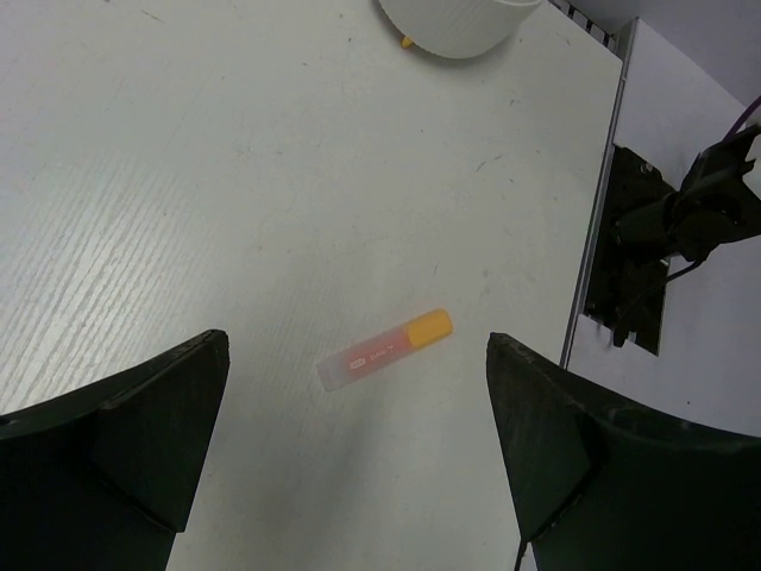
Question: How wide does the hand have to open to take the orange-capped marker at <384, 349>?
Answer: Around 2.4 centimeters across.

Question: The length of the orange-capped marker at <384, 349> is what?
Answer: Approximately 11.7 centimeters.

